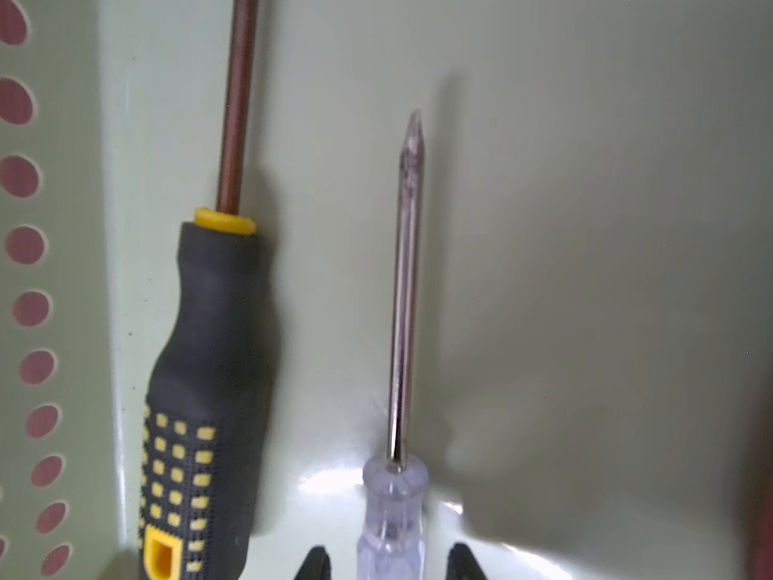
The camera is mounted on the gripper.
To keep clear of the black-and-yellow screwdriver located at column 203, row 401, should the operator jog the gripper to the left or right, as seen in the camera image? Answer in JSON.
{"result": "right"}

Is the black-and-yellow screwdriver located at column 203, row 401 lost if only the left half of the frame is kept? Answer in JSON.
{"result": "no"}

